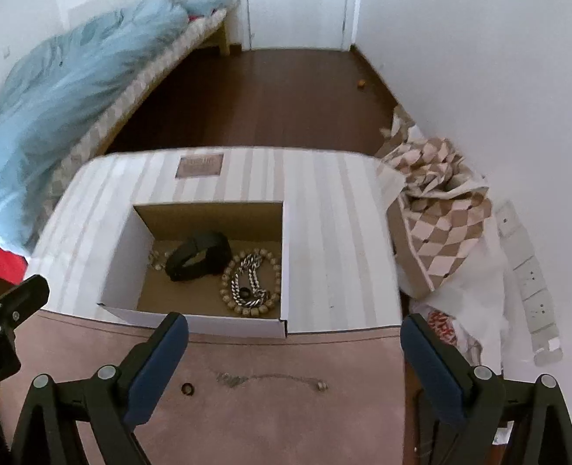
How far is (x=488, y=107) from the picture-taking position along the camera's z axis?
1.857ft

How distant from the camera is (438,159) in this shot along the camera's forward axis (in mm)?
651

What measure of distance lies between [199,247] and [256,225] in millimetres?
67

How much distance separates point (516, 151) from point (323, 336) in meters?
0.688

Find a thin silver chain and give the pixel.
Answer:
(275, 377)

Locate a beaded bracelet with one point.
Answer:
[251,284]

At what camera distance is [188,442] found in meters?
0.191

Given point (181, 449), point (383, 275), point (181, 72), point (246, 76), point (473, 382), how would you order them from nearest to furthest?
1. point (473, 382)
2. point (181, 449)
3. point (383, 275)
4. point (246, 76)
5. point (181, 72)

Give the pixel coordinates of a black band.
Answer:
[197, 255]

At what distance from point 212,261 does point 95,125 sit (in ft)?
1.878

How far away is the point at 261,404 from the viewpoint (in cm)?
21.9

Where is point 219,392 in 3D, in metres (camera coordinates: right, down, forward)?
(-0.066, 0.156, 0.225)

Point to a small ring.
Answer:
[183,390]

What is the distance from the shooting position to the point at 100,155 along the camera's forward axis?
600mm

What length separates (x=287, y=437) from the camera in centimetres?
19.9

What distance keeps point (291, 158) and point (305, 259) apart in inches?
6.89

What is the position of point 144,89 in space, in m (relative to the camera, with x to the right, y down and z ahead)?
(-0.477, -0.484, 0.724)

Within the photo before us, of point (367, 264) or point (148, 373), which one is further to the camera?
point (367, 264)

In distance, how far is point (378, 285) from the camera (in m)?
0.287

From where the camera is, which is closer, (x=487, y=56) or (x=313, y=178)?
(x=313, y=178)

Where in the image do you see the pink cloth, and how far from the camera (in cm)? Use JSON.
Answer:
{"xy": [274, 444], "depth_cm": 19.5}

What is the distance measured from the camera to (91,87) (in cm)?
47.6

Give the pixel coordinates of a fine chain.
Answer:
(233,381)
